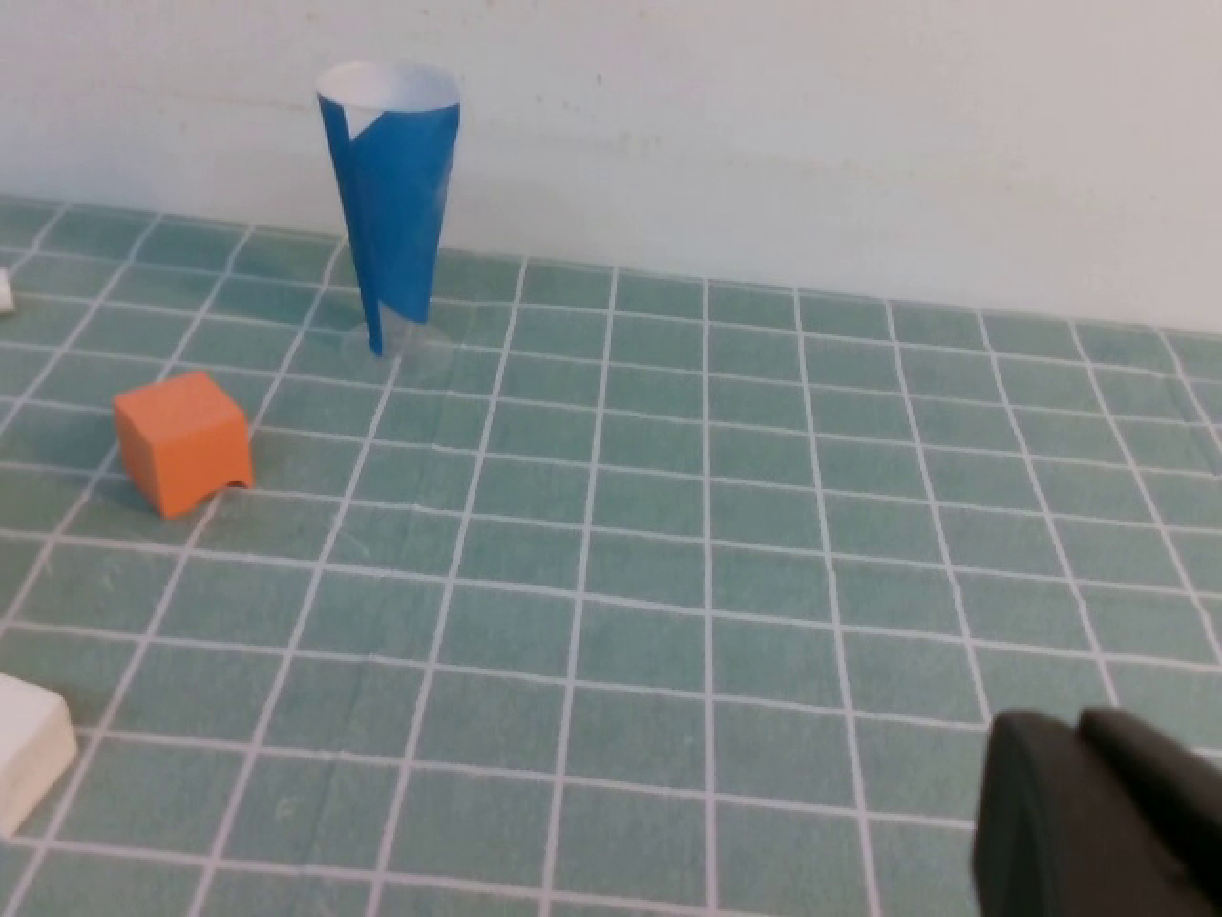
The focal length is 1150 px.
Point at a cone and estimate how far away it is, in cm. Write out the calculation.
Pixel: (392, 203)
Edge pixels: (381, 63), (431, 298)
Size in the image = √((431 - 381)² + (298 - 63)²) = 240 px
True size ≈ 10.7 cm
Distance = focal length · true size / size in the image = 1150 · 10.7 / 240 = 51.3 cm
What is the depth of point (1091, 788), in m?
0.10
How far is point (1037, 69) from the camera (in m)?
0.55
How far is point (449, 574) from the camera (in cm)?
45.3
